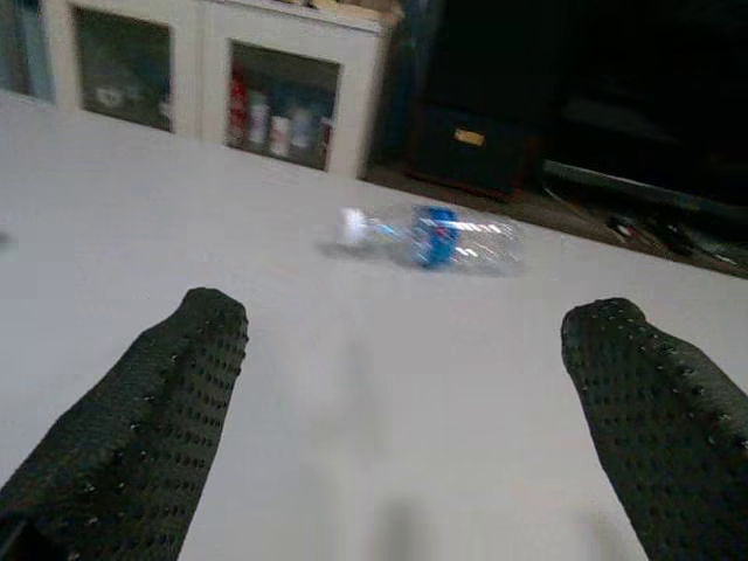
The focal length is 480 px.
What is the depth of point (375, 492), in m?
0.20
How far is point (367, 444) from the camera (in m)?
0.22
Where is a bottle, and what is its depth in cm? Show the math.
Position in the image: (433, 239)
Endpoints: (339, 229), (519, 245)
Size in pixels = sqrt((519 - 339)**2 + (245 - 229)**2) = 181 px
True size ~ 15.9 cm
Distance = focal length * true size / size in pixels = 480 * 15.9 / 181 = 42.2 cm
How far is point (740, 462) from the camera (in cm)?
6.0
